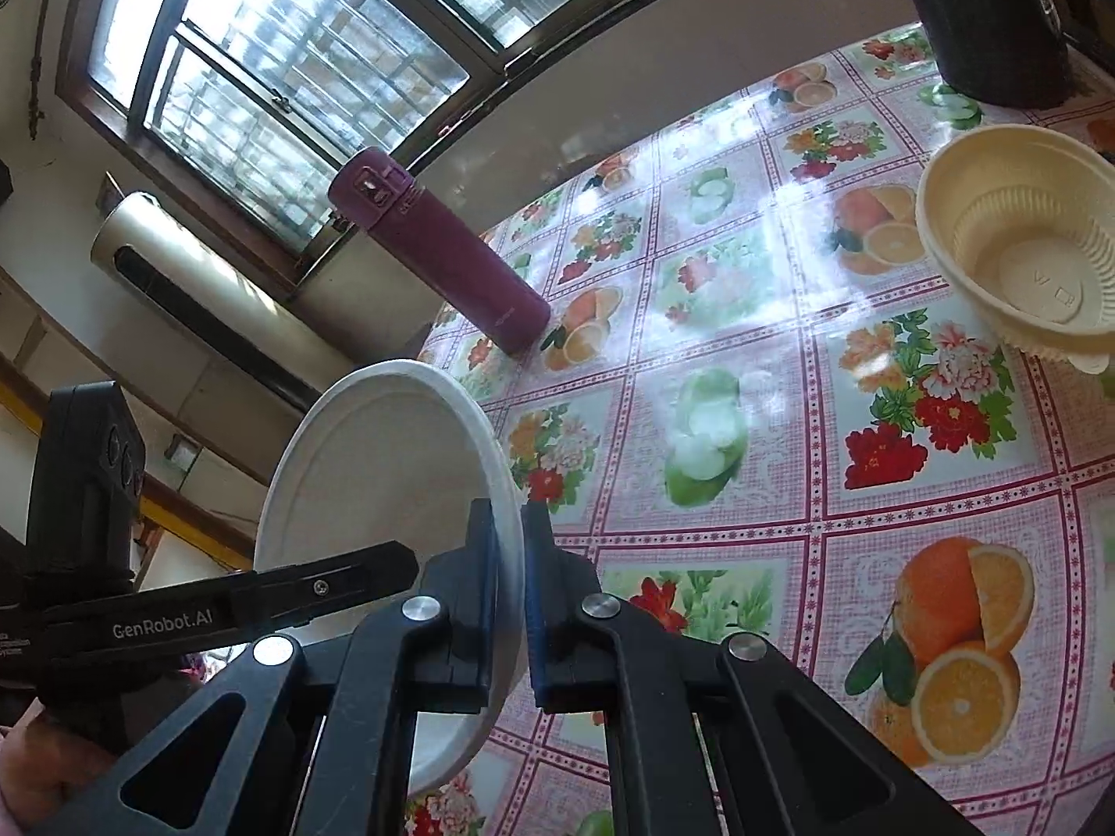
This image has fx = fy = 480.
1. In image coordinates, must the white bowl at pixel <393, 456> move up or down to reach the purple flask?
up
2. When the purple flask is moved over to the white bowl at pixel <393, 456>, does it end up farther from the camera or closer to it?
closer
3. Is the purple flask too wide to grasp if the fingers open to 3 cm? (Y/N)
Y
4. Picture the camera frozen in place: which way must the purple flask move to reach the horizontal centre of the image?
right
